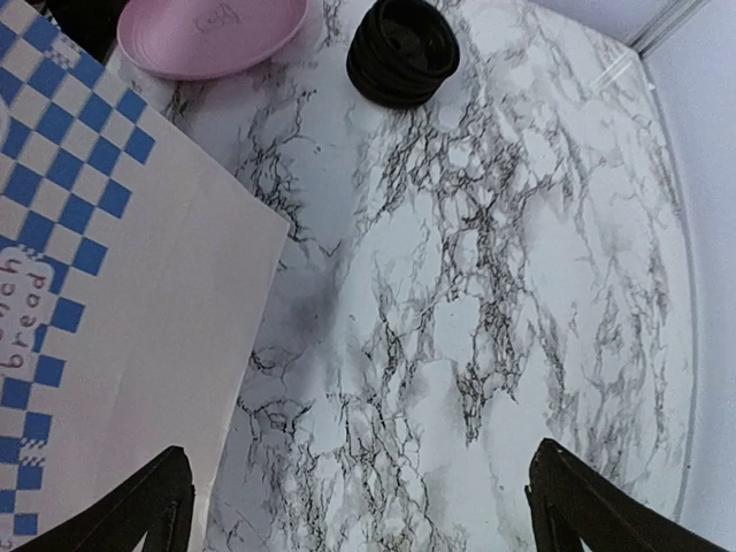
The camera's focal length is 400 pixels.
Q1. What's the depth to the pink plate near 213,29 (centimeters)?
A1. 33.3

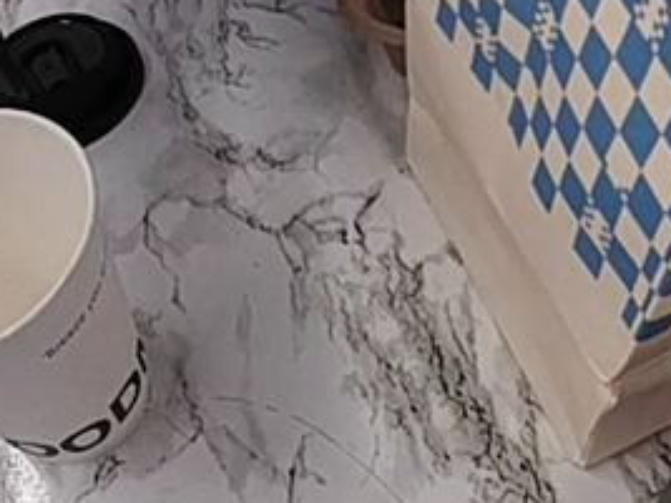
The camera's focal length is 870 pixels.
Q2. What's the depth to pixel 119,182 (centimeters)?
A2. 38.0

